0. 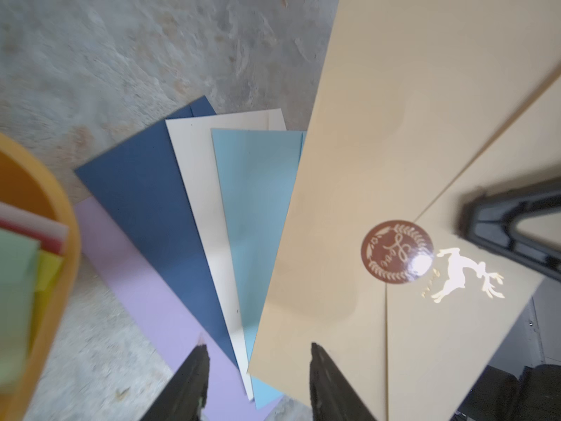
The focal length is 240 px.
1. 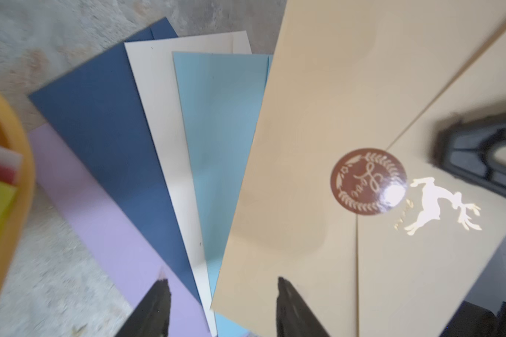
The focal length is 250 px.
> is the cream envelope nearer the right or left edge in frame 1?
left
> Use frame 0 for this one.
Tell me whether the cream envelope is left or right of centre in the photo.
left
